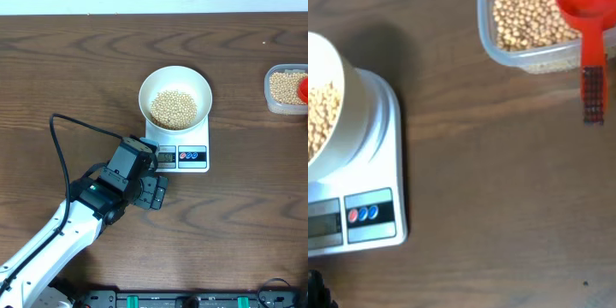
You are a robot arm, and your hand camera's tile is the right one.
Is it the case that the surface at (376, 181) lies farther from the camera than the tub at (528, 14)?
Yes
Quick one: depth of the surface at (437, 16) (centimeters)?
48.2
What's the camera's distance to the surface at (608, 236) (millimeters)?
330
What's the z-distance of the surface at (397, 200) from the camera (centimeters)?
42.1
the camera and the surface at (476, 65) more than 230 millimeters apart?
Yes
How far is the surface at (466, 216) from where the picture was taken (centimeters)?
39.9
